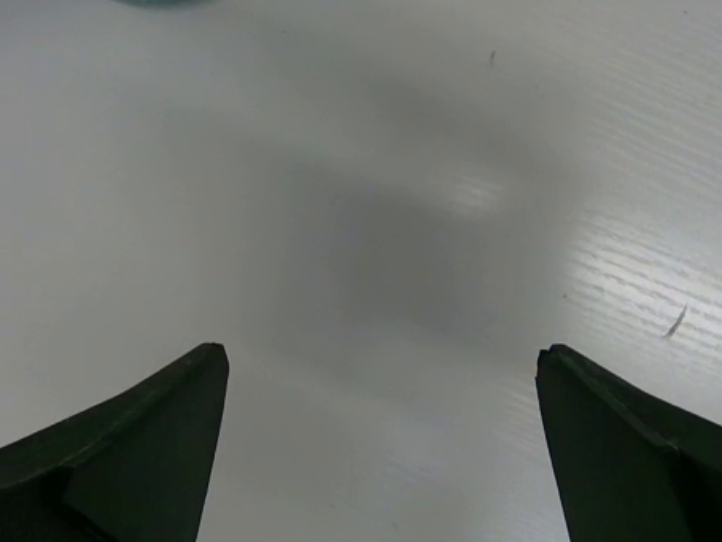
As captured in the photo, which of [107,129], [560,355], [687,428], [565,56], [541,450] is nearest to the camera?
[687,428]

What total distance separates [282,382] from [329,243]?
0.069 metres

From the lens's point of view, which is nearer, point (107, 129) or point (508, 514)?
point (508, 514)

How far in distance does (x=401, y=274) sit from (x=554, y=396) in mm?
143

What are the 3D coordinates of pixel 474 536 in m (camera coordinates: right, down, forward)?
(0.051, 0.120, 0.280)

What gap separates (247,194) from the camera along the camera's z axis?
0.285m

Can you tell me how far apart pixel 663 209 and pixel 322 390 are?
166 millimetres

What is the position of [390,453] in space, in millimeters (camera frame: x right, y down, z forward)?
(14, 83, 284)

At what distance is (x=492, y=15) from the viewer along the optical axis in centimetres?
25.2

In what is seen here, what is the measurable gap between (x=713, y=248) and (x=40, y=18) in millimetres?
317

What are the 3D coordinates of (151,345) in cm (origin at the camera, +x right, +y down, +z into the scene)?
(-10.0, 3.6, 30.6)

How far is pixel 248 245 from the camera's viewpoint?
0.288 m

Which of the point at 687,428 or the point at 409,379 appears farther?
the point at 409,379

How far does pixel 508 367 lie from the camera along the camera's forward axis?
0.267 m

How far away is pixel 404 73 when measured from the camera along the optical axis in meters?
0.263

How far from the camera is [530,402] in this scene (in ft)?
0.876

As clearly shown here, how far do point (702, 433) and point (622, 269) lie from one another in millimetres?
175

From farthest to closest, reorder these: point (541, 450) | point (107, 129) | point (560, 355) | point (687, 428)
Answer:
point (107, 129) > point (541, 450) > point (560, 355) > point (687, 428)

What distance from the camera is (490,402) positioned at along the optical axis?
0.271 metres

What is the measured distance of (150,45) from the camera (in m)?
0.287

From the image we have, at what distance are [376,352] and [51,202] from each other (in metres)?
0.174

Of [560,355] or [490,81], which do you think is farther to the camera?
[490,81]

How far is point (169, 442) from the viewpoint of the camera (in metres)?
0.112
